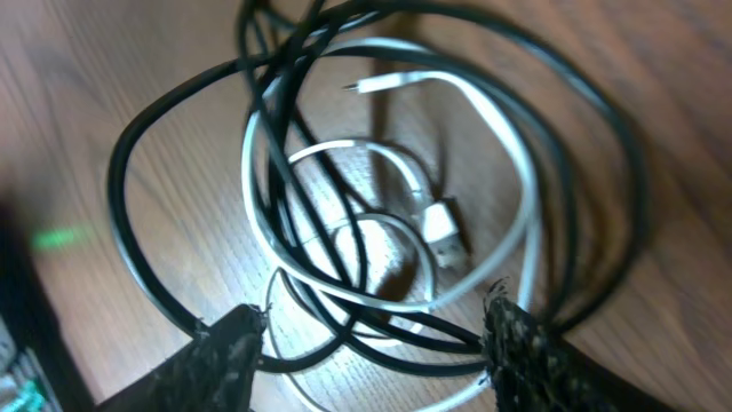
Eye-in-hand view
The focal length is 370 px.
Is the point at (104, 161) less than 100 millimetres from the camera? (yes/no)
No
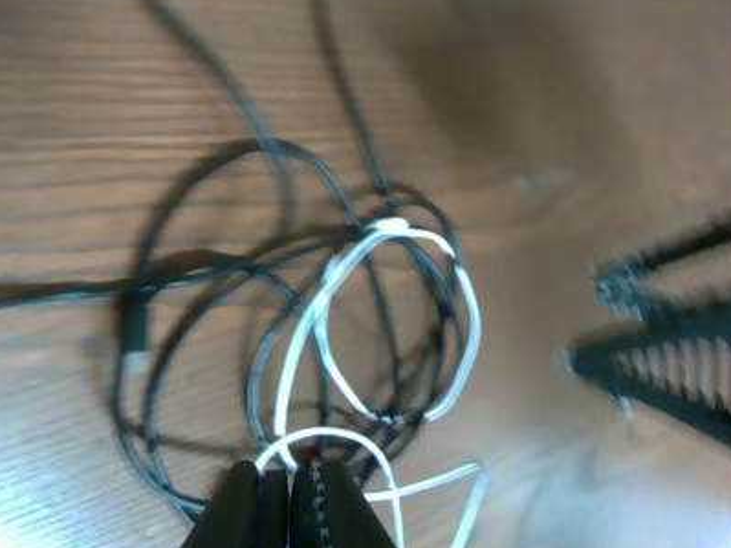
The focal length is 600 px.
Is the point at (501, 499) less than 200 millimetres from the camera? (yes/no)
No
